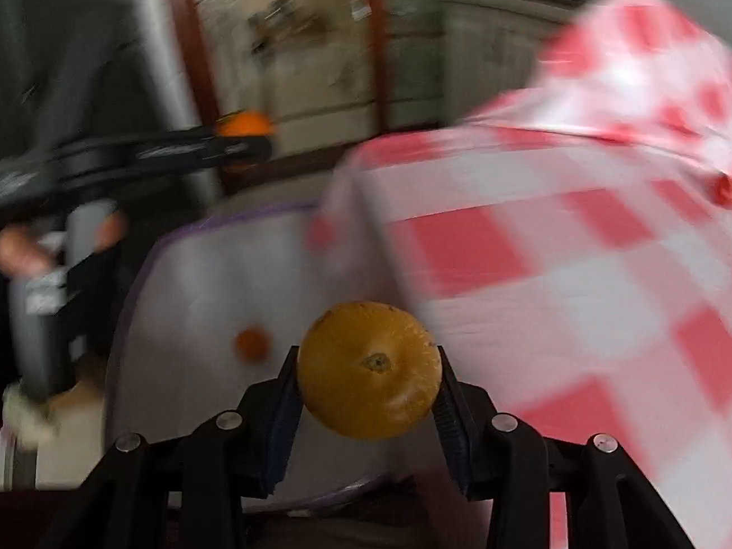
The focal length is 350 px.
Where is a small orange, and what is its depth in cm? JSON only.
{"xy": [367, 364], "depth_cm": 9.2}
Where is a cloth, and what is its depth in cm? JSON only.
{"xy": [558, 237], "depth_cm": 17.5}
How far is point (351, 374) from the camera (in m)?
0.09
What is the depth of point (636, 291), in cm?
14.5
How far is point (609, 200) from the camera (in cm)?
19.6
